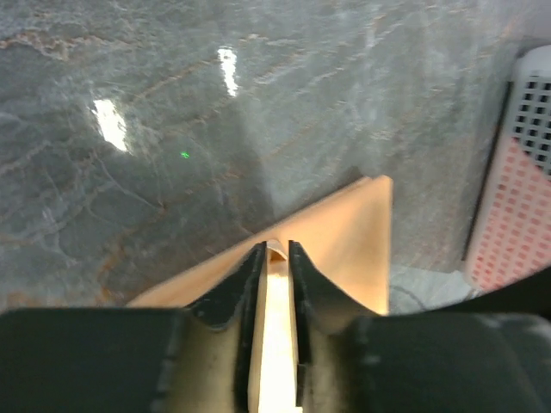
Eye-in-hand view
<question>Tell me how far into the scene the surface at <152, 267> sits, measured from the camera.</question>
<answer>About 0.133 m</answer>
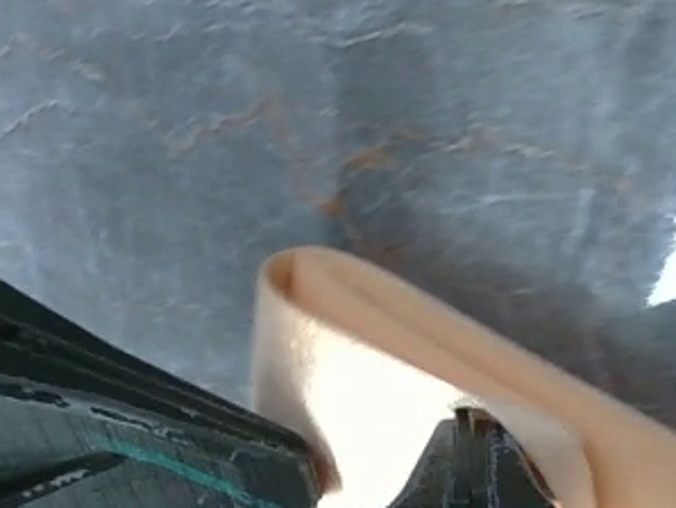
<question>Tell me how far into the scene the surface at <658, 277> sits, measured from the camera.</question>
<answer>About 0.137 m</answer>
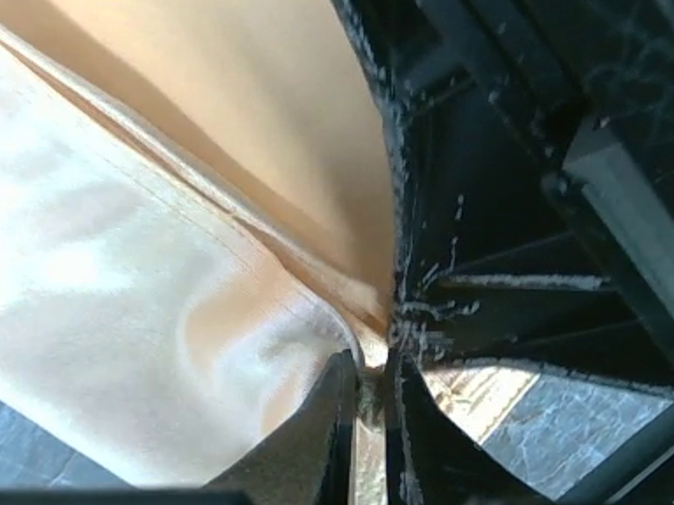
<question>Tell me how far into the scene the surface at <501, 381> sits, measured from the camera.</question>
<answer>About 0.177 m</answer>
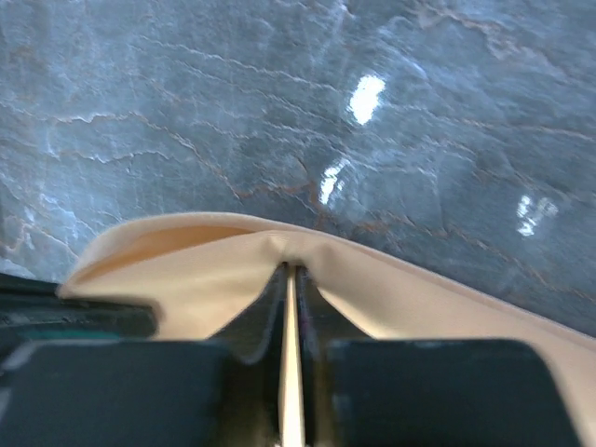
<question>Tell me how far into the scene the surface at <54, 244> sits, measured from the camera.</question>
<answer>About 0.247 m</answer>
